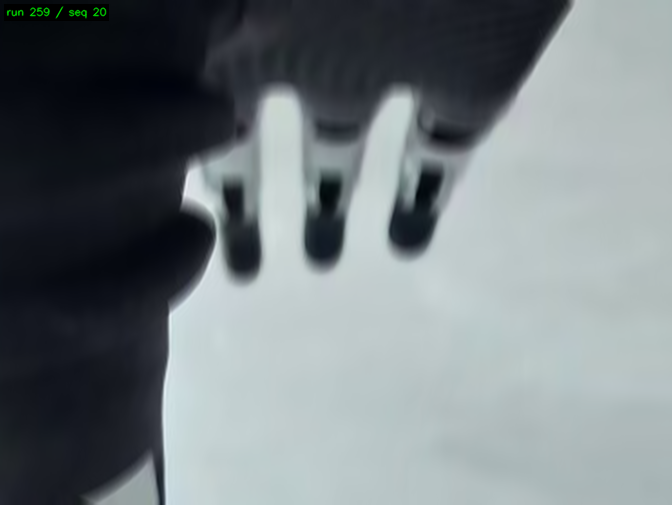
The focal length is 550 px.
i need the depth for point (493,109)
10.1 cm.
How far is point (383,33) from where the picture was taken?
7.8 cm.
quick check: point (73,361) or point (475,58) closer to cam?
Point (73,361).
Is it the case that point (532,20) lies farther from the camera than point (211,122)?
Yep.
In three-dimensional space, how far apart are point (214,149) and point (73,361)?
2.8 cm.
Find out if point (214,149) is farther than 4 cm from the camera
Yep.
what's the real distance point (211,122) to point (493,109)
5.9 cm.
